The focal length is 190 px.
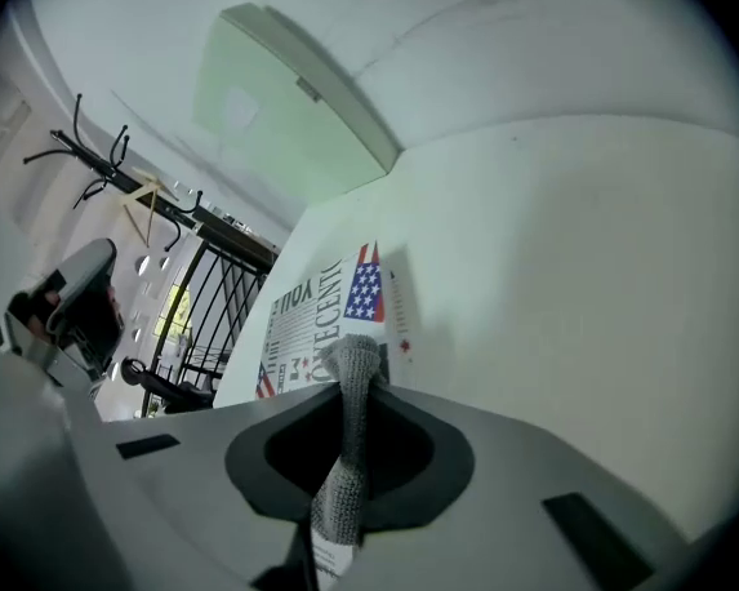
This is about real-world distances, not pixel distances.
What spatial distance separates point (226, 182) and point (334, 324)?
84.0 centimetres

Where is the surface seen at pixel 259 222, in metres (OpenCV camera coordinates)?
(-0.564, -0.378, 0.886)

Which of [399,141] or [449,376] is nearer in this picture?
[449,376]

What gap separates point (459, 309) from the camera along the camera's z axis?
131 mm

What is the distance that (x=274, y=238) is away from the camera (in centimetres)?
102.4

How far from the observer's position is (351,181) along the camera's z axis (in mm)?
296

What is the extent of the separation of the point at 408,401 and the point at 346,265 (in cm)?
12.3

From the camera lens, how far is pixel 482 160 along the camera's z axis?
16.7cm

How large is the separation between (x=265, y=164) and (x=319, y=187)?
0.122 m

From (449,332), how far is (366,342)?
0.060 metres

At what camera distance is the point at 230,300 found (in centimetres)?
277.2

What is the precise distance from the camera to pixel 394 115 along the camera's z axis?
0.712ft

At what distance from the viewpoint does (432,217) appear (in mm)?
179

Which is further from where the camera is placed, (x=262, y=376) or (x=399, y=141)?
(x=399, y=141)

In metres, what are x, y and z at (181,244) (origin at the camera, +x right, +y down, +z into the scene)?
(-3.966, -1.069, 3.018)

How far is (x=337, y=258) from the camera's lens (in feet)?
0.832

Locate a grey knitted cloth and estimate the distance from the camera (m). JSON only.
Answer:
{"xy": [344, 461], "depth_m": 0.087}

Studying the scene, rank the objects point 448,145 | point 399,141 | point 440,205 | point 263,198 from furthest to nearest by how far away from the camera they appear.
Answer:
point 263,198, point 399,141, point 448,145, point 440,205
